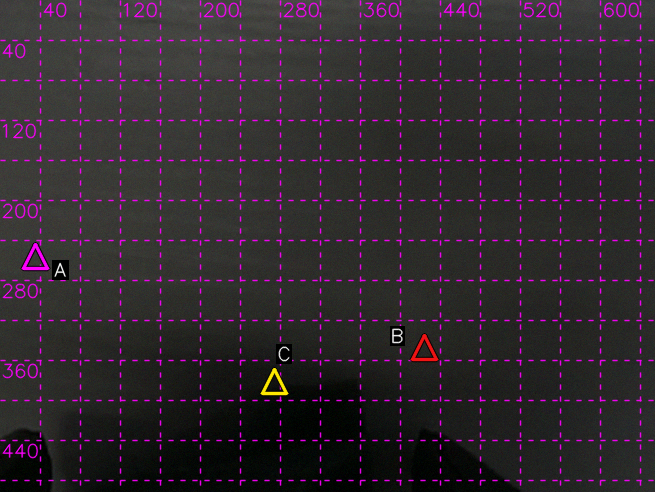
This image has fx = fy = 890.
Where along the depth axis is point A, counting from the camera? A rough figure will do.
15 cm.
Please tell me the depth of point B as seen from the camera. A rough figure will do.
15 cm.
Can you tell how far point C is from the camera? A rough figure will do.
15 cm.
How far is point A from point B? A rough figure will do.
7 cm.
